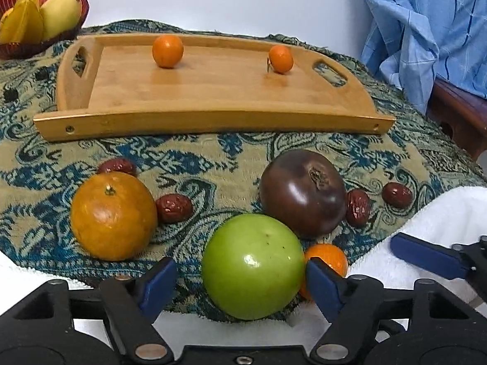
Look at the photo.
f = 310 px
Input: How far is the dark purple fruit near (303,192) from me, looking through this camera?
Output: Roughly 0.201 m.
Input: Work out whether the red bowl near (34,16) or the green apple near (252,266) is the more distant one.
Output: The red bowl.
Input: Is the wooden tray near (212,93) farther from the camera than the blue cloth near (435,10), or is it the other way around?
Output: The blue cloth.
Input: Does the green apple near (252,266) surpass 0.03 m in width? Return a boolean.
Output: True
